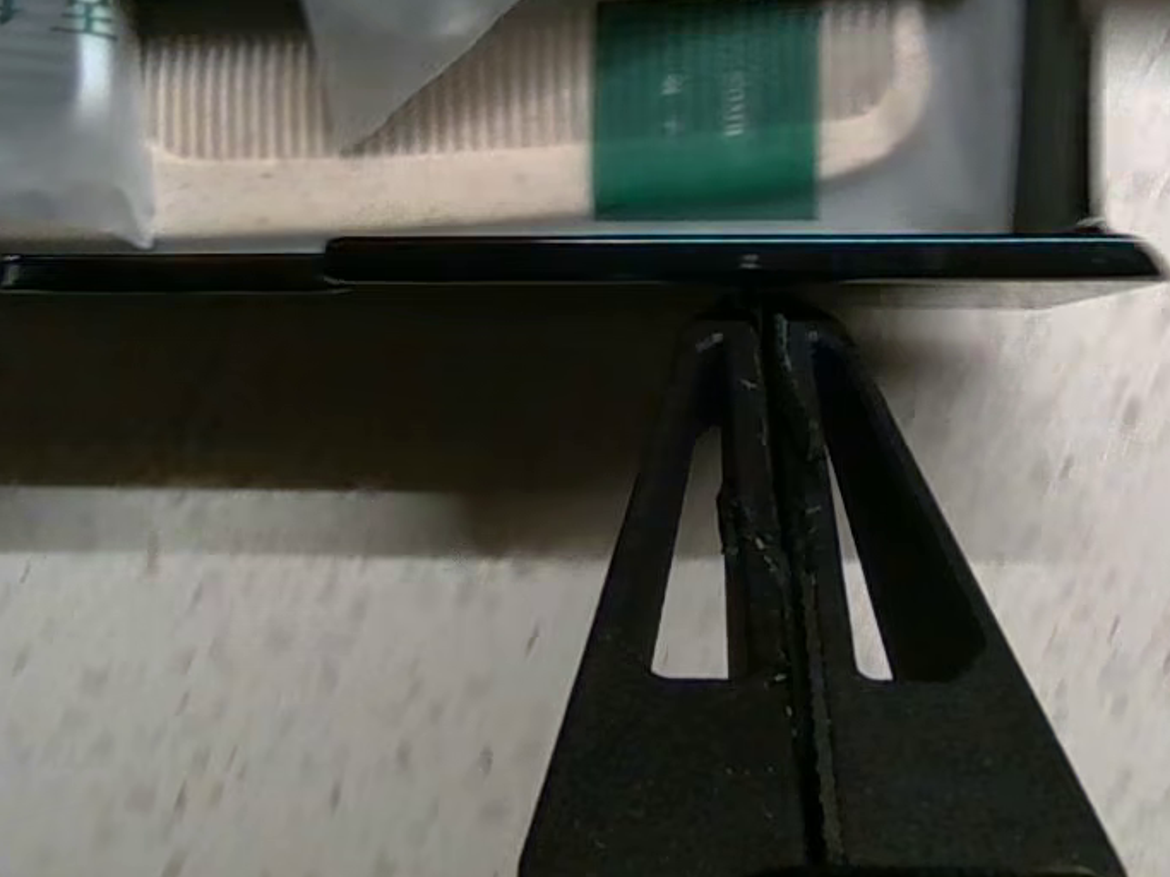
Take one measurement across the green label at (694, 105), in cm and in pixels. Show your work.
True size: about 3.1 cm
Opposite edges: (593, 105), (819, 105)
Apparent size = 819 - 593 = 226 px
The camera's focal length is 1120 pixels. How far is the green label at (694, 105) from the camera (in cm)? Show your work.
Depth = focal length * true size / apparent size = 1120 * 3.1 / 226 = 15.4 cm
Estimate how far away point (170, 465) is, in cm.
16.8
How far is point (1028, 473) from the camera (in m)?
0.166
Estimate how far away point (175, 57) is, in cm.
15.8
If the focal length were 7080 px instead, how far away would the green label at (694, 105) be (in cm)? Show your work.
Depth = focal length * true size / apparent size = 7080 * 3.1 / 226 = 97.1 cm
